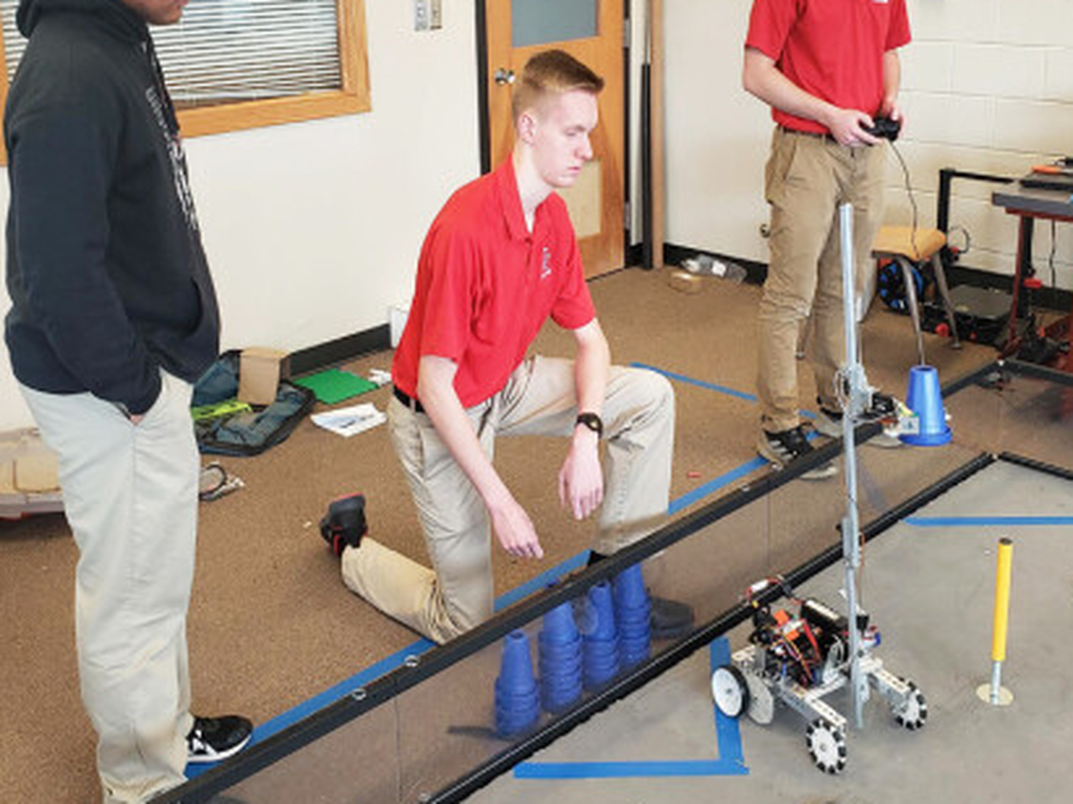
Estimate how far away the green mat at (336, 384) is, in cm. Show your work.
Edge pixels: (294, 381), (377, 387)
True size: about 29.7 cm
Size in the image = sqrt((377 - 294)^2 + (387 - 381)^2) = 83 px
Focal length: about 1360 px
Depth = focal length * true size / size in the image = 1360 * 29.7 / 83 = 486.7 cm
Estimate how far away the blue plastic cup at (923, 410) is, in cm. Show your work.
Edge pixels: (933, 366), (924, 446)
True size: about 14.1 cm
Size in the image = sqrt((933 - 924)^2 + (446 - 366)^2) = 81 px
Depth = focal length * true size / size in the image = 1360 * 14.1 / 81 = 236.7 cm
